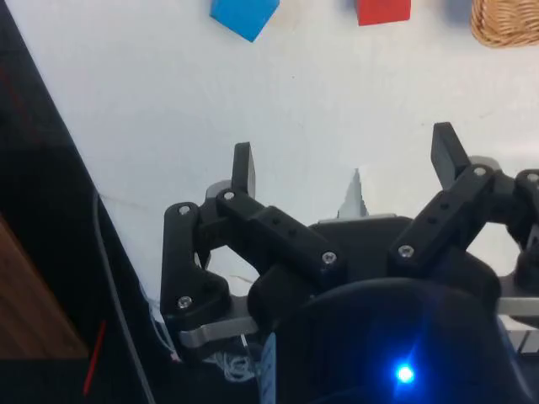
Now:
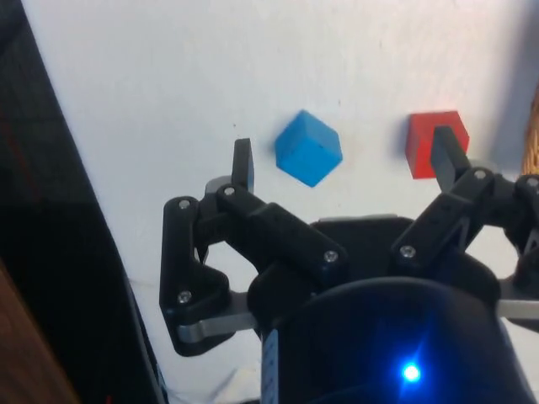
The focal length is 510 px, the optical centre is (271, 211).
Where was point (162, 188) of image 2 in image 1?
[105, 61]
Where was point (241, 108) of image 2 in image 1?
out of view
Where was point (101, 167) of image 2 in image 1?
[39, 38]
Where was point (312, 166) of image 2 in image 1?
[249, 16]
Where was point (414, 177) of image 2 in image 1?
[361, 23]
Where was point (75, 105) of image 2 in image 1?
out of view
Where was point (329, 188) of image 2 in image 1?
[280, 56]
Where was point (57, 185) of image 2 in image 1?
[54, 126]
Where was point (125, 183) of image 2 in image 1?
[67, 57]
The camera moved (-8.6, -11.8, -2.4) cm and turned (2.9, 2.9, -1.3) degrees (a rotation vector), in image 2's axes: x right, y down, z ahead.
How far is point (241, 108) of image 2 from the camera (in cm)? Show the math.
Match in image 1: out of view, so can't triangulate
Depth by eye ≈ 53.7 cm
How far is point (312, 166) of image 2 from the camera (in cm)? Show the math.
Match in image 1: (249, 16)
Lens distortion: small
Without the rotation = (249, 16) rotated by (-2.9, -2.9, 1.3) degrees = (228, 44)
Parallax in y = 44 - 166 = -122 px
Pixels from centre = 44 - 211 = -167 px
Depth = (focal length × move down - pixels from centre × move ahead) / parallax = (510 × (-11.8) - (-167) × (-2.4)) / (-122) = (-6018 - 400.8) / (-122) = -6418.8 / (-122) = 52.6 cm
